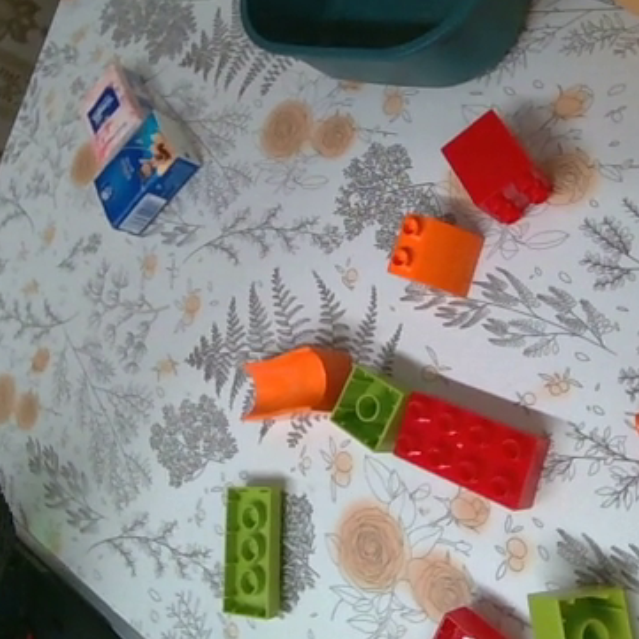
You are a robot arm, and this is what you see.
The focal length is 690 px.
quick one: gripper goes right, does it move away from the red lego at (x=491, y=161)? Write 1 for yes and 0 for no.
0
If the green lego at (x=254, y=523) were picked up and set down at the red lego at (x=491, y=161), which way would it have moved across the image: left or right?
right
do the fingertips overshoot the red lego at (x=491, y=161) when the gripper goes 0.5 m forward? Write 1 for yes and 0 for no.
1
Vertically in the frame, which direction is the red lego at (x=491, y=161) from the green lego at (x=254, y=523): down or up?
up
